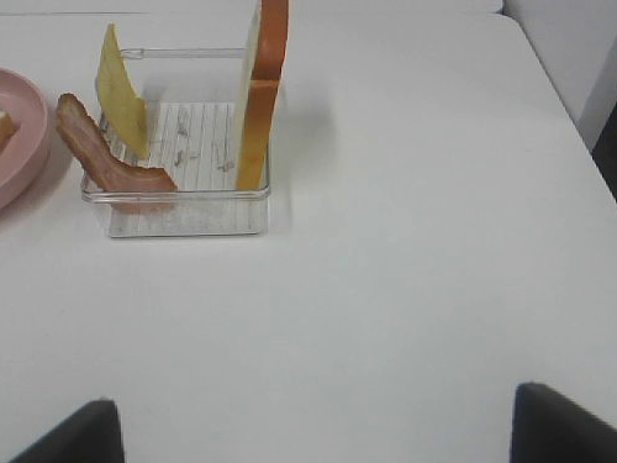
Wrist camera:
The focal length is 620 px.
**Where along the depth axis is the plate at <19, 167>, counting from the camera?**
The plate at <19, 167> sits about 47.0 centimetres away.

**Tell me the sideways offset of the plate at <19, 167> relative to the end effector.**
Probably 21.1 centimetres left.

